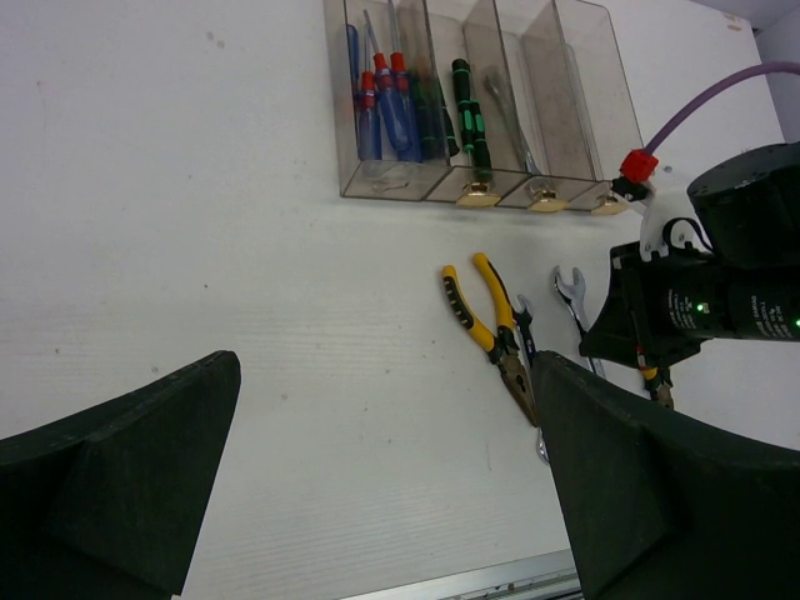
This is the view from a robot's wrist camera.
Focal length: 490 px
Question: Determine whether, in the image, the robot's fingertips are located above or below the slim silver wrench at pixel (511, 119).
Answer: Below.

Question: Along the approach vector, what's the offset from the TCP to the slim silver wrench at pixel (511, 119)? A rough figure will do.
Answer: 0.37 m.

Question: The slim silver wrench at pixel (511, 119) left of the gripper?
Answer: No.

